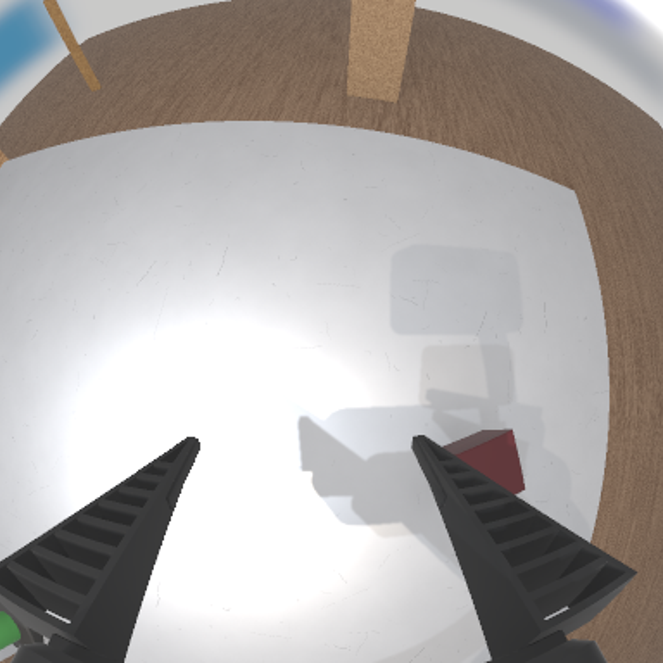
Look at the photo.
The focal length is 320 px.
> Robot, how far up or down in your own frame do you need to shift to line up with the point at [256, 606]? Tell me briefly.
0.179 metres down in the tool frame.
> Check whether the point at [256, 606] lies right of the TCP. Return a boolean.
False
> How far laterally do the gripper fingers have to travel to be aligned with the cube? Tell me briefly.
Looks like 0.121 metres right.
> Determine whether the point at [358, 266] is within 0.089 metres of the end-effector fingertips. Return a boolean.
False
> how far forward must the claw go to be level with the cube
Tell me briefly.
That'd be 0.033 metres.
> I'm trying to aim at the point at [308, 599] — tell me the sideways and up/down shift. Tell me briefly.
0.001 metres right and 0.170 metres down.
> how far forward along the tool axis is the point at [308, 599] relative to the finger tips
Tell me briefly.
Approximately 0.015 metres.
